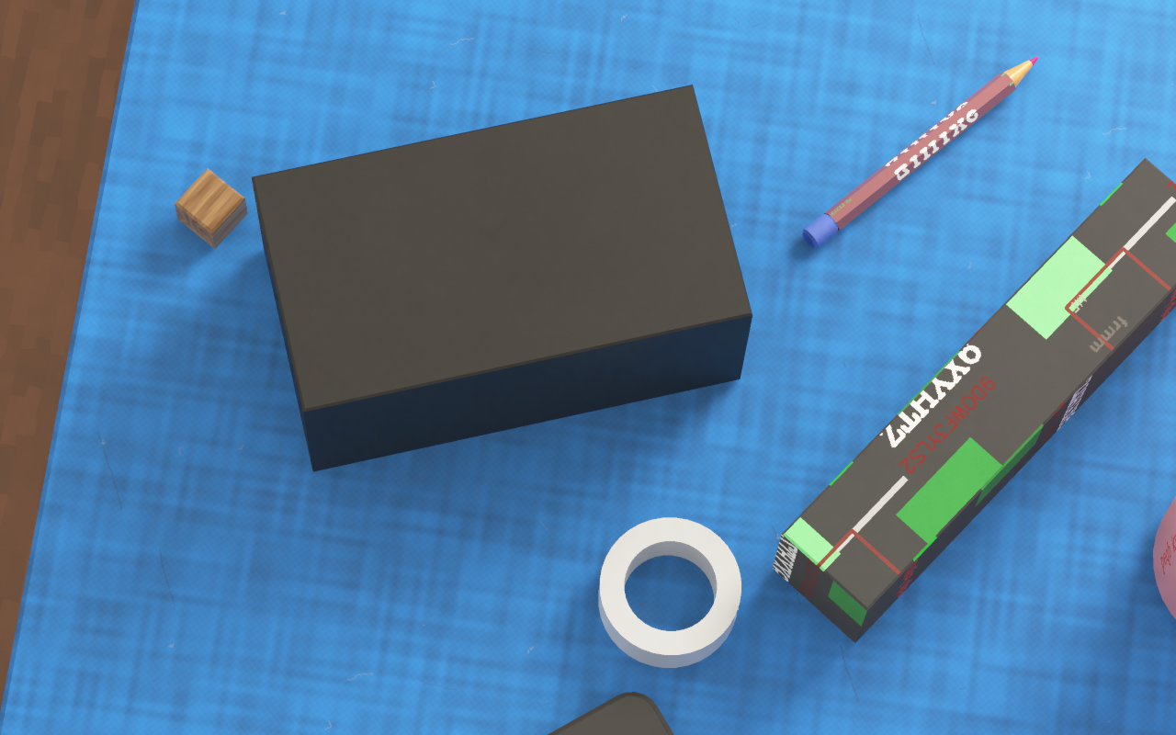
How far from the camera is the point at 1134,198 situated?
1.35m

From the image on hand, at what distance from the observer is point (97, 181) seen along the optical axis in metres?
2.26

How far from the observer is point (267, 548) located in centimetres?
135.5

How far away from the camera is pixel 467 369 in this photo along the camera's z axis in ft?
4.26

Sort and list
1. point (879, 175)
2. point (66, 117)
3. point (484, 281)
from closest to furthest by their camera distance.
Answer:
point (484, 281), point (879, 175), point (66, 117)

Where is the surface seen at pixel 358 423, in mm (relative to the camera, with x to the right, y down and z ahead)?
(-78, 19, 1321)

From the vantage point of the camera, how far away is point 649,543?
1.34m

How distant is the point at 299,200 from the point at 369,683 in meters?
0.17

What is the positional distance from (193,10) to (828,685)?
1.110 feet

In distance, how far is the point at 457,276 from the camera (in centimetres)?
131.0

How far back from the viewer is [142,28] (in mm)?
1414

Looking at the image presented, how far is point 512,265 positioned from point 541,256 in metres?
0.01

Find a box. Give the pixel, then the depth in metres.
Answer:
[988, 409], 1.327 metres

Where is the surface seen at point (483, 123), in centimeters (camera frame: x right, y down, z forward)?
(-3.8, -8.8, 140.5)

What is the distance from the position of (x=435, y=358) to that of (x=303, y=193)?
7.4cm

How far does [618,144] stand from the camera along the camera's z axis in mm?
1326

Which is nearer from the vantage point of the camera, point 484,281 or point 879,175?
point 484,281

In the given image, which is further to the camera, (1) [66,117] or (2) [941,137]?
(1) [66,117]
